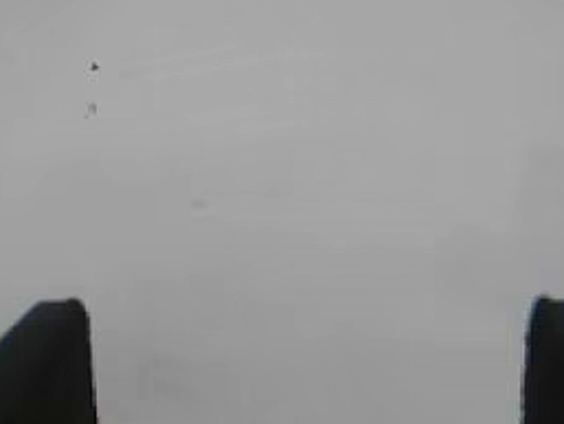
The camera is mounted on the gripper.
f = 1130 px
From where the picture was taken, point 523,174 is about 40.2 cm away.
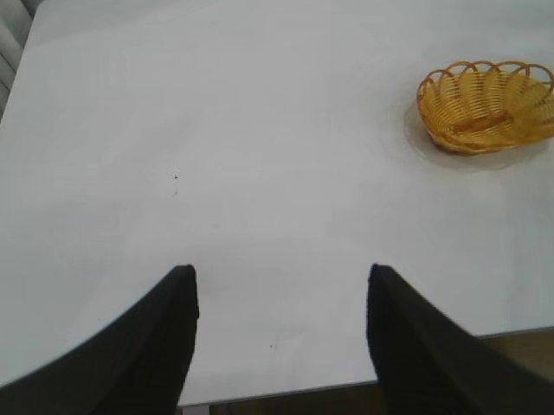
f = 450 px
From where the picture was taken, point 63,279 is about 41.3 cm away.
